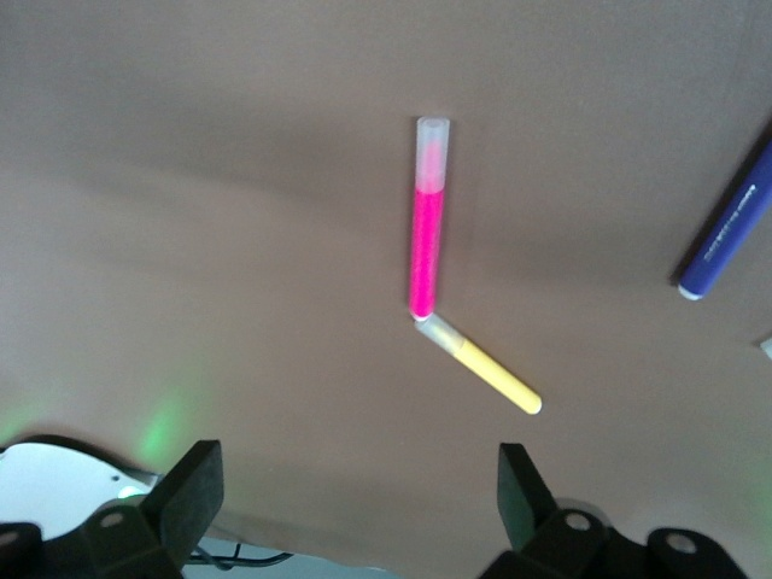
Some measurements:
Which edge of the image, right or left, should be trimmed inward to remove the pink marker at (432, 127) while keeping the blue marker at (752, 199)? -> left
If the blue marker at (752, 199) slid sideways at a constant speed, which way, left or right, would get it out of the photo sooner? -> right
